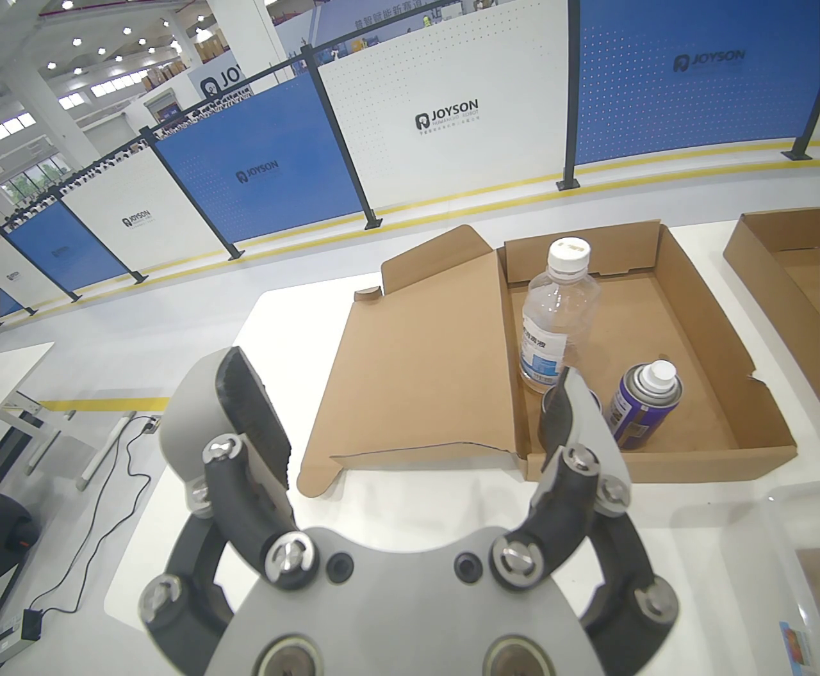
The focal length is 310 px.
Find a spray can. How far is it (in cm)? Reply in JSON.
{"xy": [650, 390], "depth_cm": 23.2}
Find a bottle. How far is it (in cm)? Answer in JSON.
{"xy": [562, 299], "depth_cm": 25.3}
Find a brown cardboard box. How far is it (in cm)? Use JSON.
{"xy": [425, 381], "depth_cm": 37.2}
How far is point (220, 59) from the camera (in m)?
2.437
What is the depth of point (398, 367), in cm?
41.0
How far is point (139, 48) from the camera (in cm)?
286.2
